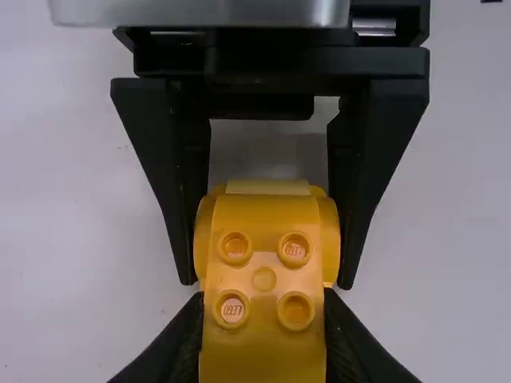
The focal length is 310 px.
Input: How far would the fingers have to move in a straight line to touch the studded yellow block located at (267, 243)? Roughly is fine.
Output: Close to 2 cm.
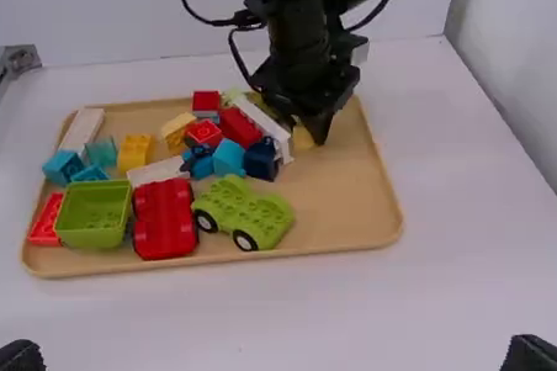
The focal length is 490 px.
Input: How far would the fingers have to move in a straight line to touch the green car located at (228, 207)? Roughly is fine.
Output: Close to 39 cm.
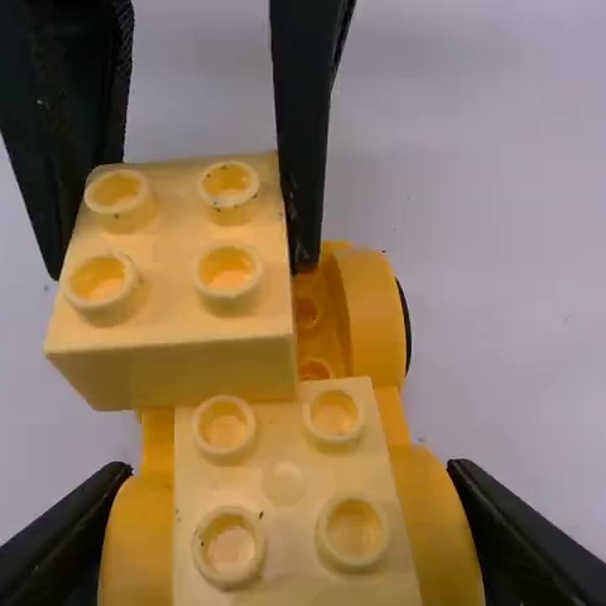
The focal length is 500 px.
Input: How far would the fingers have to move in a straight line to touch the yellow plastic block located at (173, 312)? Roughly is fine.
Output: Close to 5 cm.
